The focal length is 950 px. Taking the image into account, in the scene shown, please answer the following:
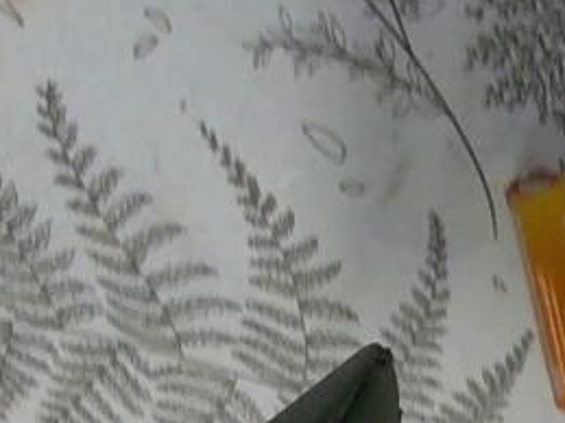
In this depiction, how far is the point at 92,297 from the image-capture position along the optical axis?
198 millimetres

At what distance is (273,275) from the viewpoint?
0.18m

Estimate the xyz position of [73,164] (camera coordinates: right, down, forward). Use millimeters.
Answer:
(-36, -8, 187)

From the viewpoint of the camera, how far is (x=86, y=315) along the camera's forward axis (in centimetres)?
20.0

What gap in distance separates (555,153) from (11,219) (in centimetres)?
10.5

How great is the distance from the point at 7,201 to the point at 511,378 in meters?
0.10

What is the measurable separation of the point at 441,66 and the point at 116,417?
0.10 meters

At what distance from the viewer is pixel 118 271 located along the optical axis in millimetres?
193

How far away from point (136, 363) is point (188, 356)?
1.2cm

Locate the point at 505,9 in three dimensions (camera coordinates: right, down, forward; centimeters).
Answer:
(3.5, -3.2, 14.6)

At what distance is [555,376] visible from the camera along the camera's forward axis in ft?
0.54

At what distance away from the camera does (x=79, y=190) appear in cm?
18.9

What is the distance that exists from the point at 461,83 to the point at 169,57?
0.05 meters

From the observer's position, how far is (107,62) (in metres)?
0.17

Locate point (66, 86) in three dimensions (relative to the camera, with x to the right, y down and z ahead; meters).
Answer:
(-0.036, -0.022, 0.180)

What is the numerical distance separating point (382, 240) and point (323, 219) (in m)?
0.01

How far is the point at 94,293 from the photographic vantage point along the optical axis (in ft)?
0.65

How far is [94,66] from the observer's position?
17.7 cm
